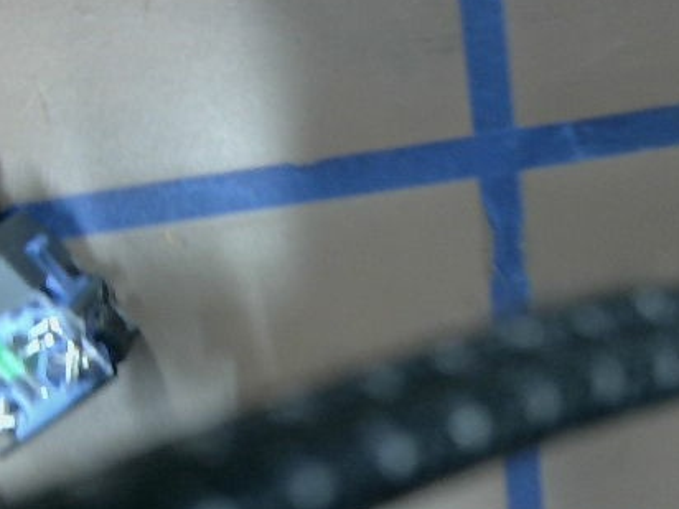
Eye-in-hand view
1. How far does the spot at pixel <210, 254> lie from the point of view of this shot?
18.5 cm
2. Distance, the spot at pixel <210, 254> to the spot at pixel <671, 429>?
12.9 cm
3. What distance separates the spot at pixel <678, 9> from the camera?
17.7 cm
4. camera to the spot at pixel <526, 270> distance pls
19.0 cm
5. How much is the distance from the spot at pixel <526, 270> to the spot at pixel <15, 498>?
14.4 cm
